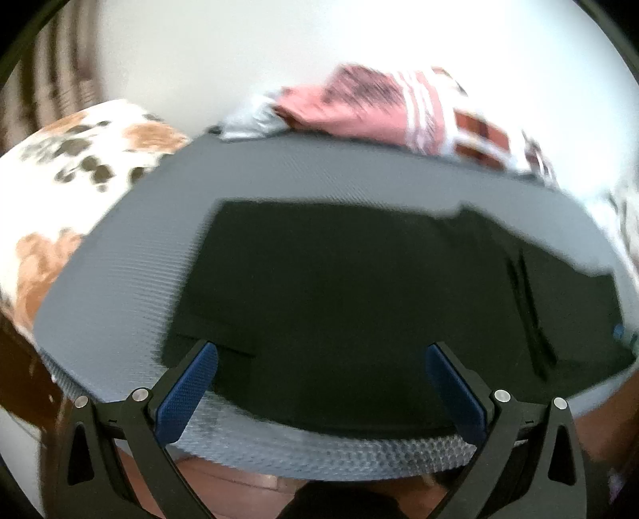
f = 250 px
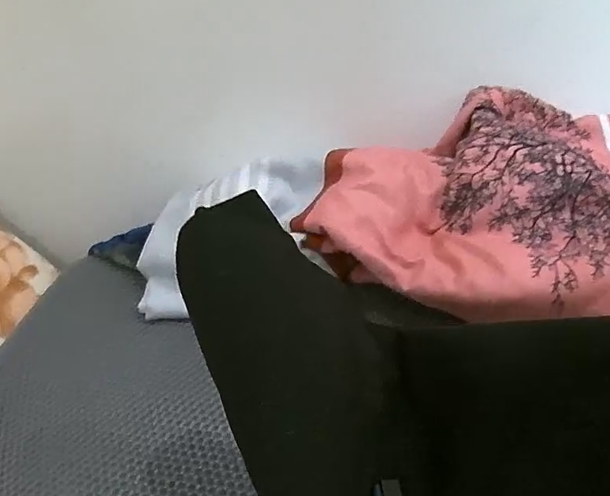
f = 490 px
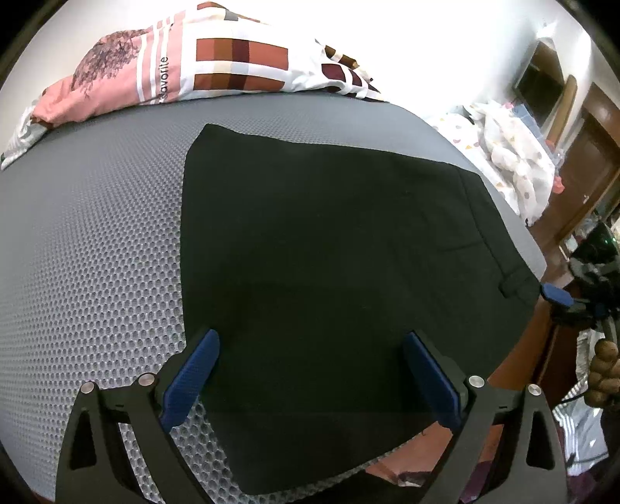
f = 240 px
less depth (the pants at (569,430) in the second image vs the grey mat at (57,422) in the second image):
the pants
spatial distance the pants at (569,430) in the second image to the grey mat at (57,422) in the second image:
0.28 m
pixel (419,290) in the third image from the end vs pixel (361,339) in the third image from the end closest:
pixel (361,339) in the third image from the end
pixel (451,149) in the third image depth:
0.47 m
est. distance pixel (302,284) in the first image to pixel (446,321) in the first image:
0.12 m
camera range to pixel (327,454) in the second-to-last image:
0.10 m
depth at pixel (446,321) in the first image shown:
0.18 m
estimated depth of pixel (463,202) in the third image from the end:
0.31 m
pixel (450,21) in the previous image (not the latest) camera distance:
0.40 m
